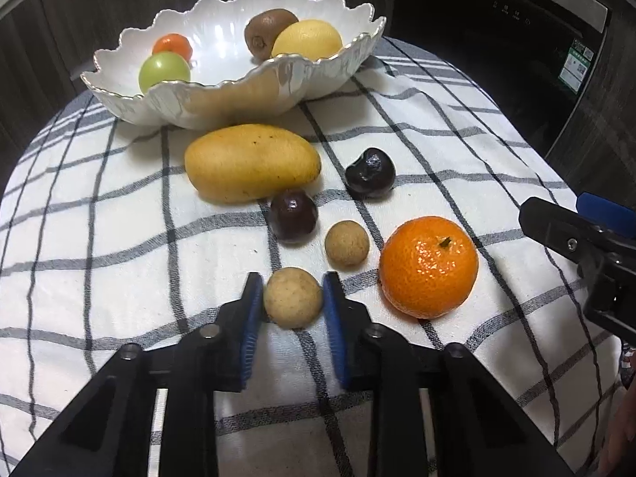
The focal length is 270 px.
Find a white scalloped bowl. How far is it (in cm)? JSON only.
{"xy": [216, 101], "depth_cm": 14.2}
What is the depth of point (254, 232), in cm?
14.7
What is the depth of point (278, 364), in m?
0.105
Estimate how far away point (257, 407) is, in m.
0.093
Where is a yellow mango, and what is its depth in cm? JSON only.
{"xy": [251, 163], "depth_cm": 13.7}
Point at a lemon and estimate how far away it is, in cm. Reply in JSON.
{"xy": [306, 39], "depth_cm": 19.1}
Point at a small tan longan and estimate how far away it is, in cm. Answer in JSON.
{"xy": [293, 300], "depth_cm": 10.4}
